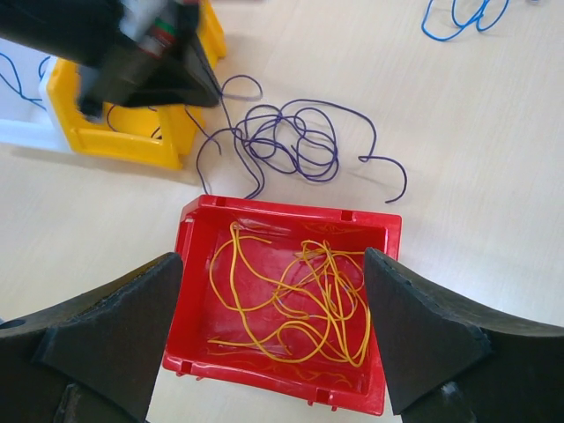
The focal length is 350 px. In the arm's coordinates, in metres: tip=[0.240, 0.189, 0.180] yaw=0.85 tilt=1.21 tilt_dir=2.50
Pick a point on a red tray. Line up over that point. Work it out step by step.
Red tray: at (322, 381)
Spot straight below the gripper: (313, 293)
Gap right in the picture ≈ 0.010 m
Gap up in the picture ≈ -0.059 m
Picture right, in the arm's axes = (cos(yaw), sin(yaw)) = (cos(0.85), sin(0.85)) = (0.660, 0.751)
Picture up, in the arm's axes = (-sin(yaw), cos(yaw)) = (-0.751, 0.660)
Move = gap right * picture right + gap up * picture up = 0.010 * (0.660, 0.751) + (-0.059) * (-0.751, 0.660) = (0.051, -0.031) m
New position = tip + move = (0.240, 0.189) + (0.051, -0.031) = (0.291, 0.158) m
Distance to move = sqrt(0.051^2 + (-0.031)^2) = 0.060 m
Lined up before moving (within 0.02 m)? 0.060 >= 0.02, so no
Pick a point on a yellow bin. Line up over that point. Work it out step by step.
Yellow bin: at (110, 141)
Spot straight below the gripper: (313, 293)
Gap right in the picture ≈ -0.178 m
Gap up in the picture ≈ 0.139 m
Picture right, in the arm's axes = (cos(yaw), sin(yaw)) = (cos(0.85), sin(0.85)) = (0.660, 0.751)
Picture up, in the arm's axes = (-sin(yaw), cos(yaw)) = (-0.751, 0.660)
Move = gap right * picture right + gap up * picture up = -0.178 * (0.660, 0.751) + 0.139 * (-0.751, 0.660) = (-0.222, -0.042) m
New position = tip + move = (0.240, 0.189) + (-0.222, -0.042) = (0.018, 0.147) m
Distance to move = sqrt((-0.222)^2 + (-0.042)^2) = 0.226 m
Lined up before moving (within 0.02 m)? 0.226 >= 0.02, so no
